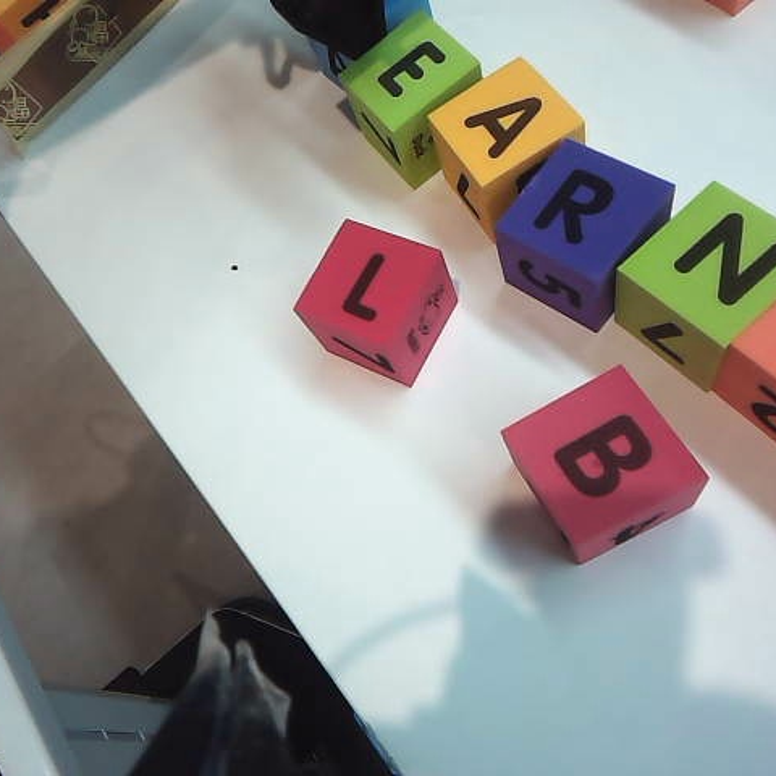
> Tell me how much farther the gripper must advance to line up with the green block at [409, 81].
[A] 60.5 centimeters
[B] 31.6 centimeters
[B] 31.6 centimeters
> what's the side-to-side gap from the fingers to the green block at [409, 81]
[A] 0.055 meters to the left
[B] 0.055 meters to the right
[B] 0.055 meters to the right
